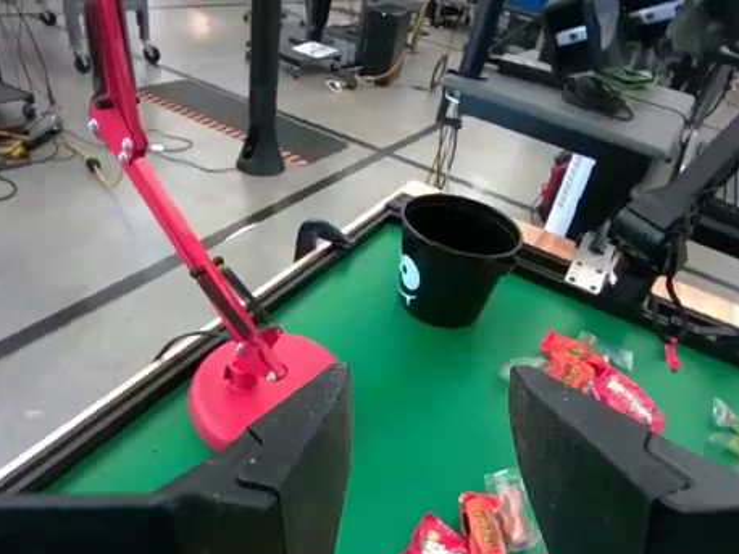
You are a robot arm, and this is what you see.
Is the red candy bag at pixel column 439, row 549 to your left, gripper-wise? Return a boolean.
false
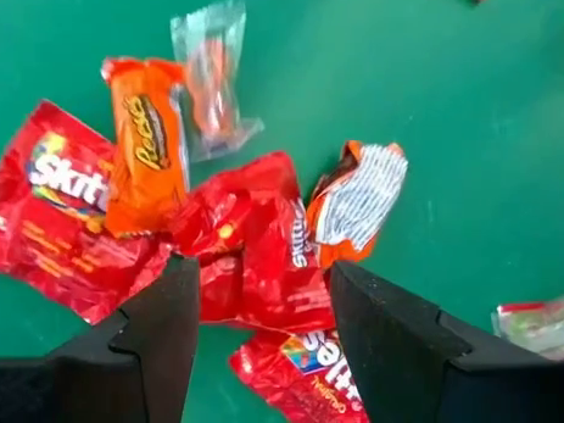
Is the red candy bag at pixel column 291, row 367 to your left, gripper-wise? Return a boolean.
false
